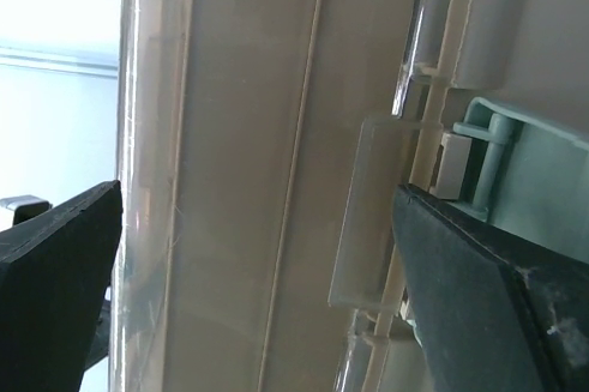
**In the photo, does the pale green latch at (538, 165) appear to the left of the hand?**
nope

